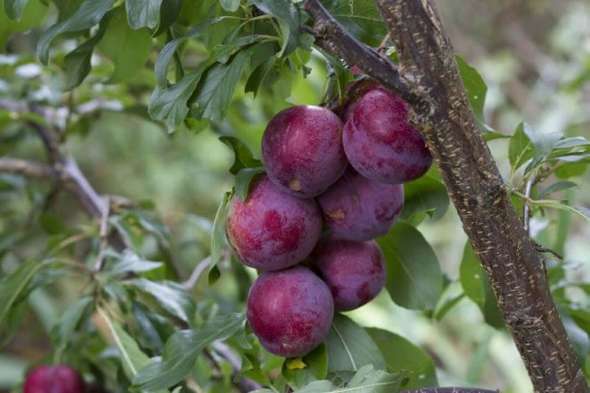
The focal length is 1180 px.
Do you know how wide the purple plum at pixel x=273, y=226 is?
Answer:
50 mm.
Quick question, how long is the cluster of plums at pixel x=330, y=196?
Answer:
153 mm.
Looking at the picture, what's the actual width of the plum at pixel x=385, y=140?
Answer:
47 mm.
